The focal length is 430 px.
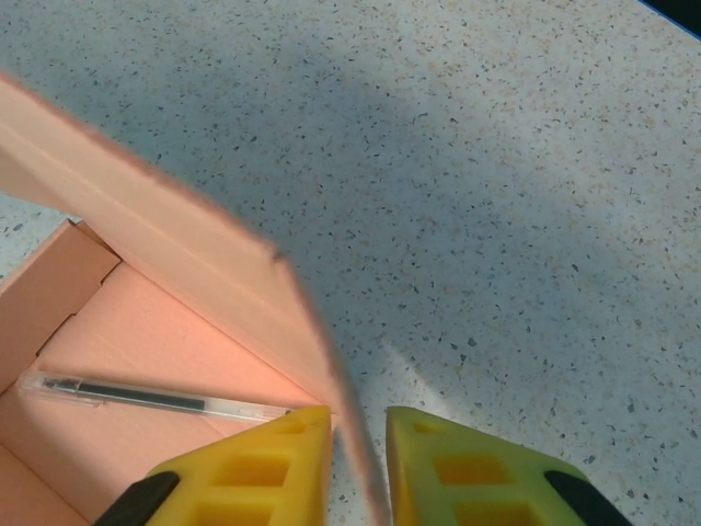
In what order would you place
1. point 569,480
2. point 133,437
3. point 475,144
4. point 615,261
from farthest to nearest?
point 475,144, point 615,261, point 133,437, point 569,480

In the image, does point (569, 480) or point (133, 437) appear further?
point (133, 437)

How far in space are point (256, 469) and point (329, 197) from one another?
184 millimetres

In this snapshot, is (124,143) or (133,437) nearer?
(133,437)

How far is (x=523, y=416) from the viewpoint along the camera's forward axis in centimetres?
19.9

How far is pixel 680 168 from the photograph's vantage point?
0.244 metres

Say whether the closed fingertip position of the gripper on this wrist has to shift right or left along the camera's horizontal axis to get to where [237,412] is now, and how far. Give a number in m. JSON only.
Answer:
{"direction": "left", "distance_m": 0.055}

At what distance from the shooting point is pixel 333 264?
0.748 feet

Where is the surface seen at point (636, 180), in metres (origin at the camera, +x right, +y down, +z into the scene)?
(0.162, -0.050, 0.242)

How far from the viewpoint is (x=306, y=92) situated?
0.269 m

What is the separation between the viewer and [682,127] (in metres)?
0.254

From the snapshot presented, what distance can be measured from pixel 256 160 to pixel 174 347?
115mm

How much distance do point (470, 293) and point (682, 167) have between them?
0.149 m

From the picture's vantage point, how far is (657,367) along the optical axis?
0.205 m

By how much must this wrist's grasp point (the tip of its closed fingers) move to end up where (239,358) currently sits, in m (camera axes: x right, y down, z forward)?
(-0.057, 0.010, 0.117)

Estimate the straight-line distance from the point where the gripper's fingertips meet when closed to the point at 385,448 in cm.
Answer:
11.4

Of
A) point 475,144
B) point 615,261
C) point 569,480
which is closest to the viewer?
point 569,480

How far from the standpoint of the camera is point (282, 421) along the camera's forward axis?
0.082 metres

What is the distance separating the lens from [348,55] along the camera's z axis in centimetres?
27.9

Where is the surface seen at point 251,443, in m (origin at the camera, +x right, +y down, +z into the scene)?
(-0.017, 0.030, 0.073)

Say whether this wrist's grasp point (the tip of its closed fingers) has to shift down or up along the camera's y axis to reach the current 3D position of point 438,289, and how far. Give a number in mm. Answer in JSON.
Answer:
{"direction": "up", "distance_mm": 23}

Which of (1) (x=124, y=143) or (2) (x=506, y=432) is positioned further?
(1) (x=124, y=143)

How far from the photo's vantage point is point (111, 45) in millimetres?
287

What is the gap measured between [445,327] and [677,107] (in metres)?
0.202

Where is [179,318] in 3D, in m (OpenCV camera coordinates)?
(-0.088, 0.026, 0.218)

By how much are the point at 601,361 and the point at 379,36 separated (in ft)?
0.778

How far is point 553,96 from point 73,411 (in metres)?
0.316
